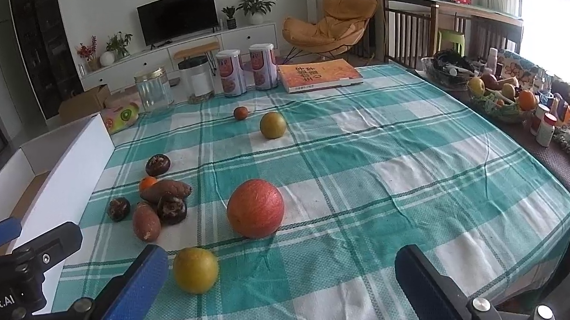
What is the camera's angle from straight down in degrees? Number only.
54
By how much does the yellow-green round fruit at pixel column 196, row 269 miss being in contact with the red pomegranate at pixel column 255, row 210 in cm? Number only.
4
